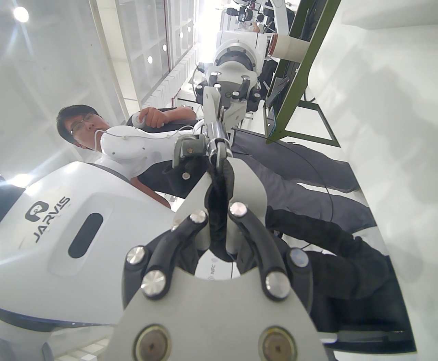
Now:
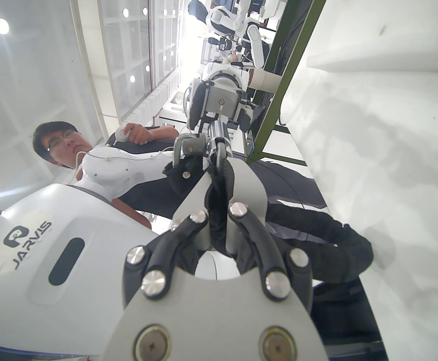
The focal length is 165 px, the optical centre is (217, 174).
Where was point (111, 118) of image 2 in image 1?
[131, 102]
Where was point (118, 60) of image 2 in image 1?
[136, 41]
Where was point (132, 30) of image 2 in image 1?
[148, 7]
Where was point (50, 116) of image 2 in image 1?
[75, 101]
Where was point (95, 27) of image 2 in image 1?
[111, 8]
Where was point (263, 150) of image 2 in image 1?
[286, 128]
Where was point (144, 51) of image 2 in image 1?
[160, 29]
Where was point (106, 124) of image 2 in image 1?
[127, 107]
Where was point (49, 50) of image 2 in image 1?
[69, 35]
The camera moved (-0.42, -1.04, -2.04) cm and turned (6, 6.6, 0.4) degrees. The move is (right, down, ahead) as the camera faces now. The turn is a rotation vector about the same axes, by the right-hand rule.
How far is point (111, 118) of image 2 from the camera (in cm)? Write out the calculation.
Match in image 1: (131, 102)
Lens distortion: small
Corrected for the turn = (131, 102) rotated by (-6, -6.6, -0.4) degrees = (109, 118)
Shift in x = 109 - 111 = -2 px, too small to triangulate
Depth by eye ≈ 500.8 cm
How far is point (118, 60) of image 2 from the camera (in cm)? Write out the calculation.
Match in image 1: (136, 41)
Lens distortion: too large to triangulate
Depth by eye ≈ 455.7 cm
